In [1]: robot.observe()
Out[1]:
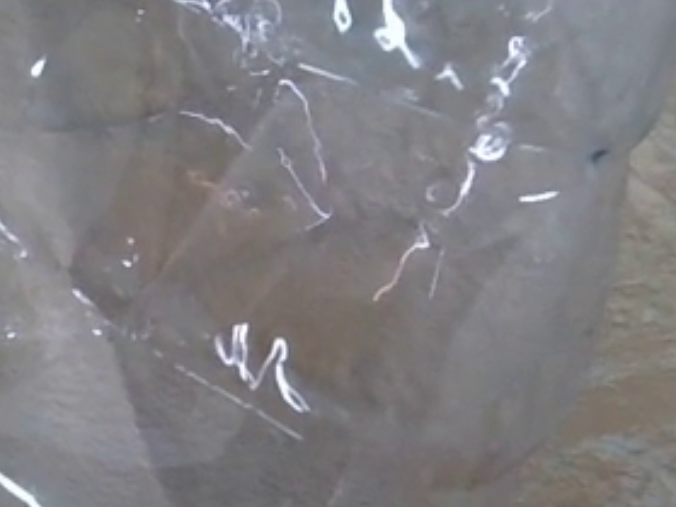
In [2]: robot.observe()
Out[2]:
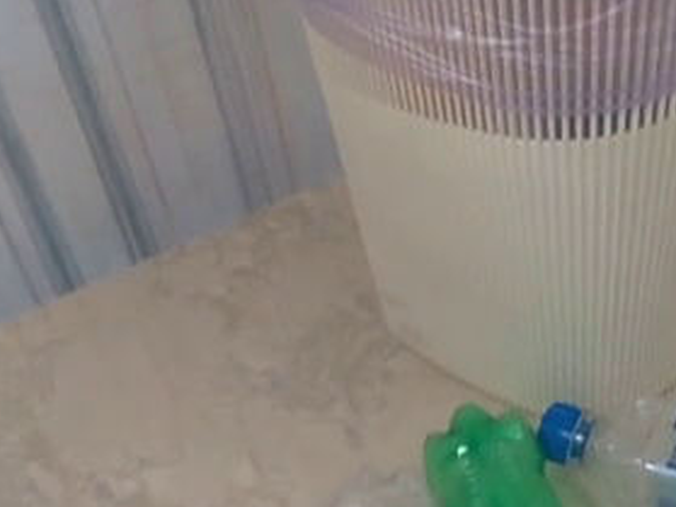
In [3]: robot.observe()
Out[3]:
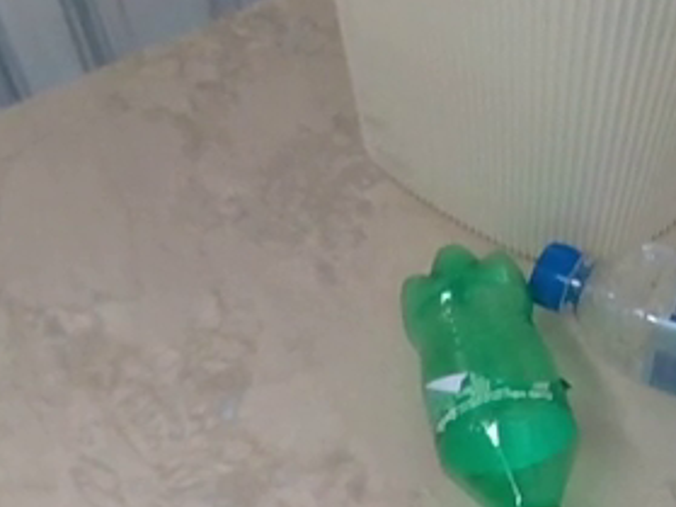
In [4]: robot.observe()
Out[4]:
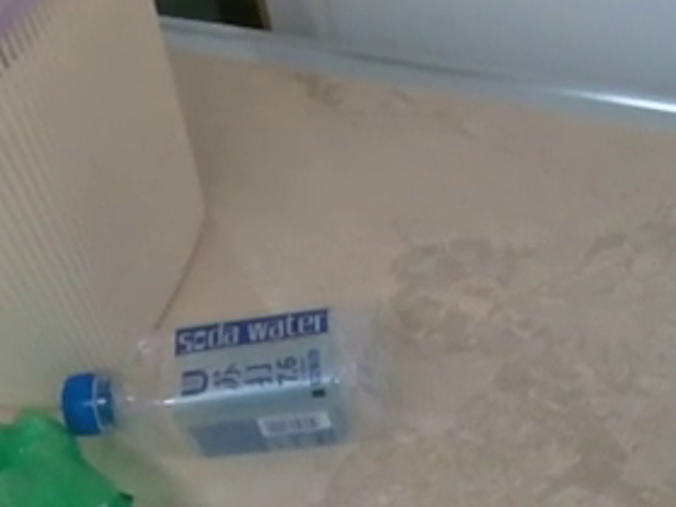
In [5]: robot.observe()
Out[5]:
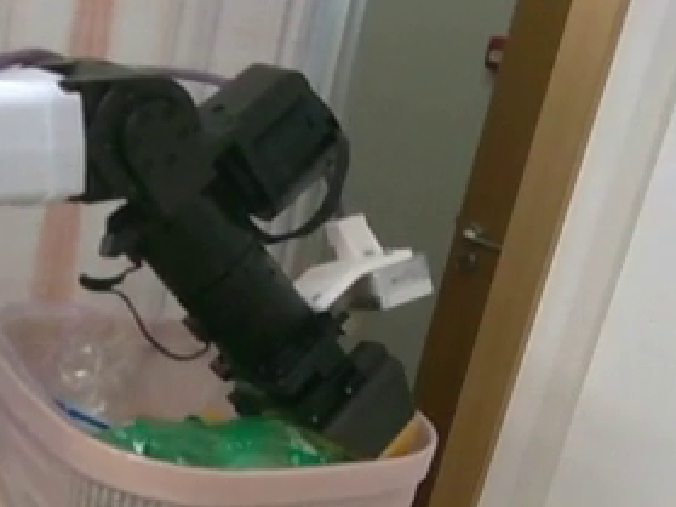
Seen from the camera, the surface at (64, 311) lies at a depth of 24.0 inches.
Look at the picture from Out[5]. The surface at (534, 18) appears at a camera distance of 91.7 inches.
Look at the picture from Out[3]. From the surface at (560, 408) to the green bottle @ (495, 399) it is 1.1 inches.
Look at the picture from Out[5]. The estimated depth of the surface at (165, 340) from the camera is 27.1 inches.
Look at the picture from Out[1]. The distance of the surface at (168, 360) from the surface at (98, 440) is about 0.4 inches.
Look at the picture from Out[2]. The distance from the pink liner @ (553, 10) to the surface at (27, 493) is 16.8 inches.
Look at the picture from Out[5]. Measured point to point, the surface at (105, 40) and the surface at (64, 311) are 11.4 inches apart.
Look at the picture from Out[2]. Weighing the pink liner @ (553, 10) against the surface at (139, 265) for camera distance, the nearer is the pink liner @ (553, 10).
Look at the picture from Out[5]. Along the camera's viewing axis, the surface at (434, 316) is 94.7 inches out.
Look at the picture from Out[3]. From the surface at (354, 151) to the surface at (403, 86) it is 4.4 inches.
